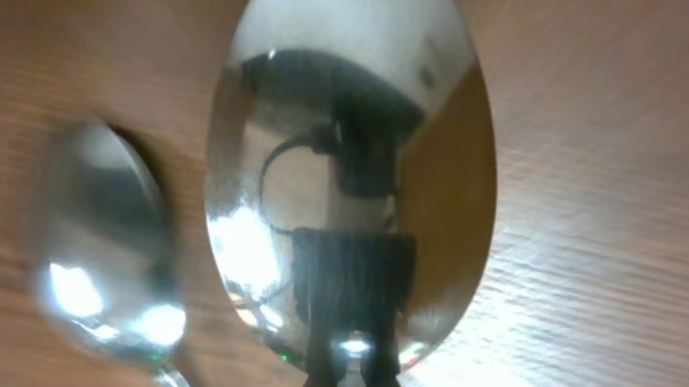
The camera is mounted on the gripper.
### nearer the camera? pixel 64,312 or pixel 151,161
Reply in plain English.
Pixel 151,161 is in front.

### nearer the camera? pixel 74,377 or pixel 602,318
Reply in plain English.
Pixel 602,318 is in front.

### What depth would a depth sensor at the camera report for pixel 580,324, in cm? Reply in plain English.
12.3cm or so.

### Give the depth of pixel 497,242 relative to the camera. (in cm) Reply in plain English.
I'd say 11.5cm.

